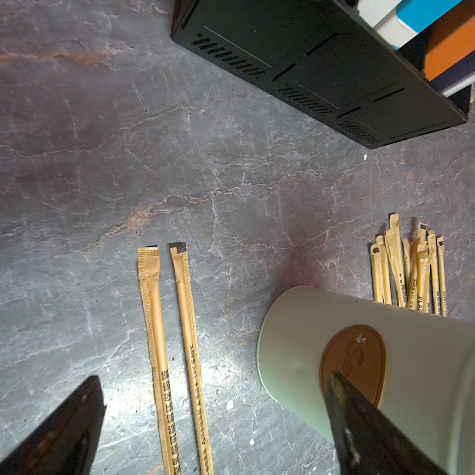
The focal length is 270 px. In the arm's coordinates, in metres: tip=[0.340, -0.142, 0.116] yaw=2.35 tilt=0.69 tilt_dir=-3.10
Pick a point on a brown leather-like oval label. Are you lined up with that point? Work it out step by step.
Brown leather-like oval label: at (355, 350)
Going straight down, the gripper lands at: (141, 316)
Error right in the image ≈ 0.112 m
Error up in the image ≈ -0.015 m
Image right, in the arm's axes = (cos(yaw), sin(yaw)) = (cos(2.35), sin(2.35)) = (-0.703, 0.711)
Image up, in the arm's axes = (-sin(yaw), cos(yaw)) = (-0.711, -0.703)
Move = error right × image right + error up × image up = 0.112 × (-0.703, 0.711) + (-0.015) × (-0.711, -0.703) = (-0.068, 0.090) m
Goal = tip + move = (0.340, -0.142) + (-0.068, 0.090) = (0.272, -0.052) m
Distance to move = √((-0.068)² + 0.090²) = 0.113 m
Lined up (within 0.02 m)? 0.113 ≥ 0.02, so no
